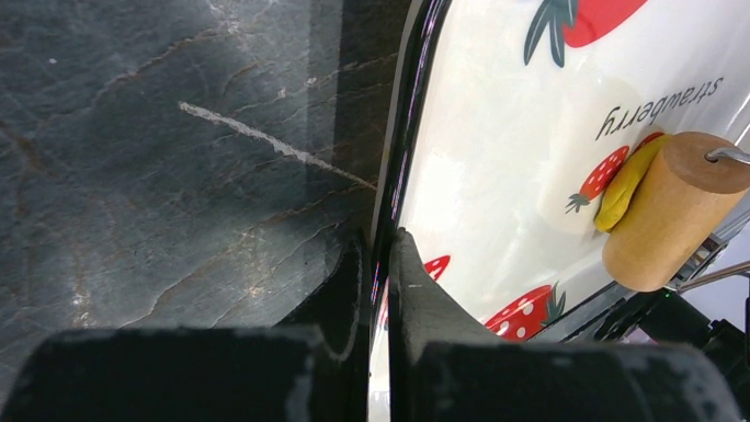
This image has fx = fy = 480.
L/R offset to the wooden roller at (692, 190) ... Right by 0.142 m
TCP to the wooden roller at (692, 190) along tool axis ... 0.054 m
